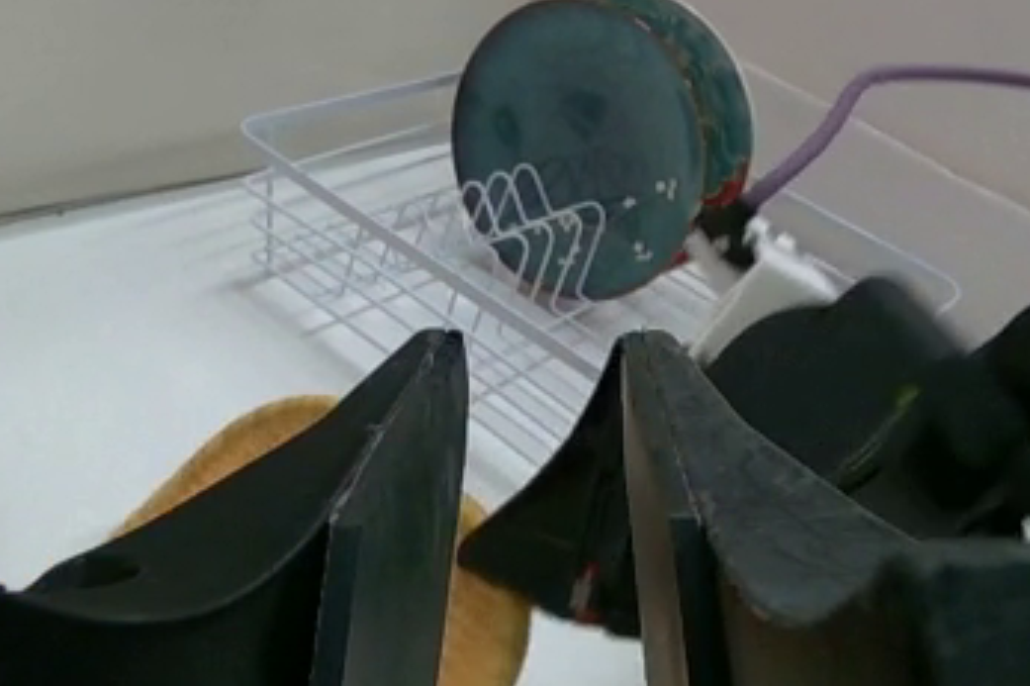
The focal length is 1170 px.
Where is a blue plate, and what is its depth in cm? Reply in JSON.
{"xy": [571, 114], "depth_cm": 79.8}
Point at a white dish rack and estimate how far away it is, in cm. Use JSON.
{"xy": [375, 286], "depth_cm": 81.4}
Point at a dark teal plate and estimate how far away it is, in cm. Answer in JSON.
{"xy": [704, 57], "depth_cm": 79.2}
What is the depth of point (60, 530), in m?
0.561
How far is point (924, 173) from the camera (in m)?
0.908
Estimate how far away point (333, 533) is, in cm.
8.2
